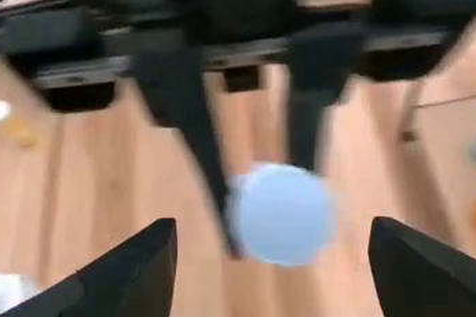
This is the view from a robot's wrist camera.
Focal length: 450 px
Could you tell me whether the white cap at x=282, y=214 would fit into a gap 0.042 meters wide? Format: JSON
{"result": true}
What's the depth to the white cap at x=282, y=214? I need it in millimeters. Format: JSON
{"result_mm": 114}
